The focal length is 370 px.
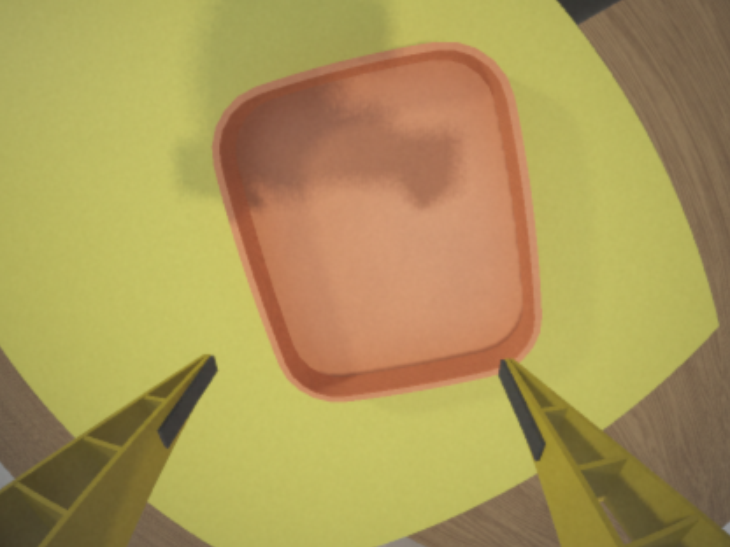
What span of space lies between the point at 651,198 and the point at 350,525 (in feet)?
1.525

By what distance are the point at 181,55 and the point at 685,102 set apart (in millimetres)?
1314

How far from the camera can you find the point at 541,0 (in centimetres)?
18.2

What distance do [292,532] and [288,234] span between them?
1.296 ft

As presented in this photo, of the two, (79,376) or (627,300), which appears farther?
(79,376)

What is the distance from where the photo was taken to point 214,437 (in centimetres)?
33.4

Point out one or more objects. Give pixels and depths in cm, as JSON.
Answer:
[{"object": "tray", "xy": [385, 220], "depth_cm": 24.3}]

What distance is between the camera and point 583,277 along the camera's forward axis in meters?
0.249

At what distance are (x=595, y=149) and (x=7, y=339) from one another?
710mm

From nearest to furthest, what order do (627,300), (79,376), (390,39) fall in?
(390,39) < (627,300) < (79,376)

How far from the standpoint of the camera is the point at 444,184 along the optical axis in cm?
23.2

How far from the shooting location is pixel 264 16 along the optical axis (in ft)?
0.663

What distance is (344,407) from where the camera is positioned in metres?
0.303

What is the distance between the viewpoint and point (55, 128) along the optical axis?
0.236 meters

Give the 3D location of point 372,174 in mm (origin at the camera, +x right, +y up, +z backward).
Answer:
(5, 65, -233)

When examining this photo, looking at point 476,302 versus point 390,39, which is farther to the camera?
point 476,302

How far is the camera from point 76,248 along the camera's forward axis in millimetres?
275

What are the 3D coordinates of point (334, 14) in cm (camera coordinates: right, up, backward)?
(-2.2, 17.2, -20.0)
